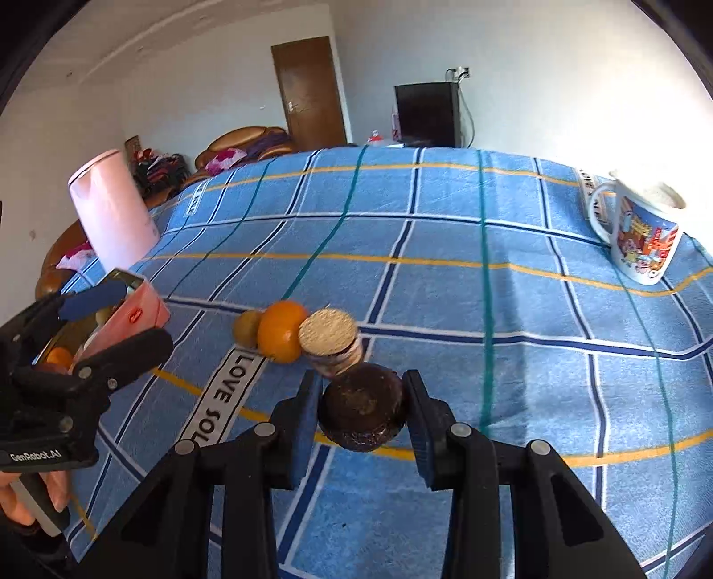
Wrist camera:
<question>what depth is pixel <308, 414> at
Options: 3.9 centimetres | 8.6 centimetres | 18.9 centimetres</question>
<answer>8.6 centimetres</answer>
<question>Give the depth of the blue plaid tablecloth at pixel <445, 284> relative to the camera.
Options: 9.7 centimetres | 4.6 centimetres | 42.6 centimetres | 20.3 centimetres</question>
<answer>20.3 centimetres</answer>
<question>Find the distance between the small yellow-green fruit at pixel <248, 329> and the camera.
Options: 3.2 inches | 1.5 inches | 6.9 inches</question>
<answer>6.9 inches</answer>
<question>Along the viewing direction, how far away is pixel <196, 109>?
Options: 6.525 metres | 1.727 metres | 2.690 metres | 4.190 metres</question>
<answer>2.690 metres</answer>
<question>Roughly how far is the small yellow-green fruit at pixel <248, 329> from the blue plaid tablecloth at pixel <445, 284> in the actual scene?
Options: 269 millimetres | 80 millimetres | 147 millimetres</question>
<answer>147 millimetres</answer>
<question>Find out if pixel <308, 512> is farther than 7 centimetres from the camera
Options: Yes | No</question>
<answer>Yes</answer>
